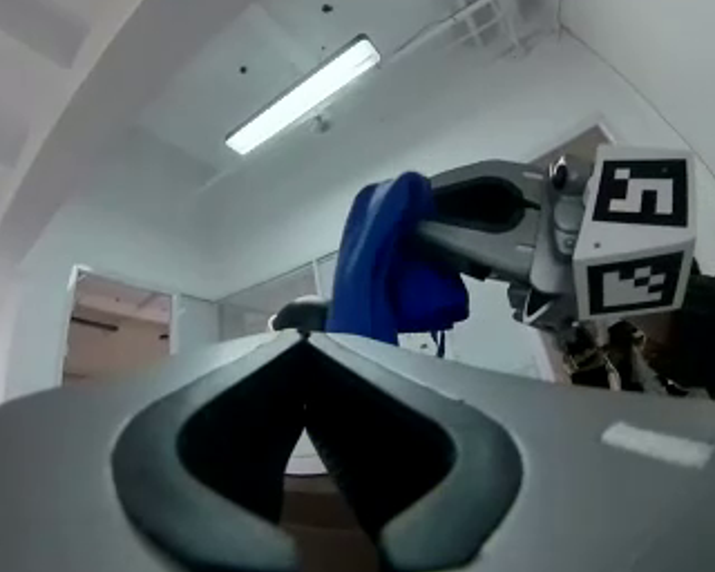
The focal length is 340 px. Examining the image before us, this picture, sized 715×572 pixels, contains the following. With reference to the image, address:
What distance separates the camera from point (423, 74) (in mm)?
2507

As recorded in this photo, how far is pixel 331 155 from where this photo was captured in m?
2.885

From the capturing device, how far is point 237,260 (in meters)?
3.206

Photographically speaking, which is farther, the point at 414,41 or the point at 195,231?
the point at 195,231

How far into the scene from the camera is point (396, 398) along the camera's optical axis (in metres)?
0.080

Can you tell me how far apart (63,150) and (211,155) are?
2429 mm

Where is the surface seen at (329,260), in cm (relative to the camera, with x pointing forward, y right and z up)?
(278.3, -22.5, 20.4)

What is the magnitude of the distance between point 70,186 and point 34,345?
161.5cm

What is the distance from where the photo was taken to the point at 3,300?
193.8cm

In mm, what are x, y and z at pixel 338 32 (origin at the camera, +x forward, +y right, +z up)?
(2071, -94, 1901)

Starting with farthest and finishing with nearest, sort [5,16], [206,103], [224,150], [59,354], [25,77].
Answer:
[224,150], [206,103], [59,354], [25,77], [5,16]

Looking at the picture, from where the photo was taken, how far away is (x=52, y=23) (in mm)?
1159

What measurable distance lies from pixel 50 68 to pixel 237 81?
4.865 feet

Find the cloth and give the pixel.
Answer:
(385, 258)

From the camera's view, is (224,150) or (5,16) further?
(224,150)

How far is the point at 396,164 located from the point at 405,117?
445 millimetres

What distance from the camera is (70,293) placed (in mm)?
2125

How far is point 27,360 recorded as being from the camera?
5.909 ft
